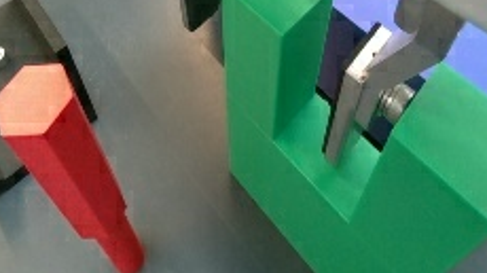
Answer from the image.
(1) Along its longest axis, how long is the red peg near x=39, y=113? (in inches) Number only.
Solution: 2.6
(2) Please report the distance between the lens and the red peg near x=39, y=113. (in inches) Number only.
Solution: 3.6
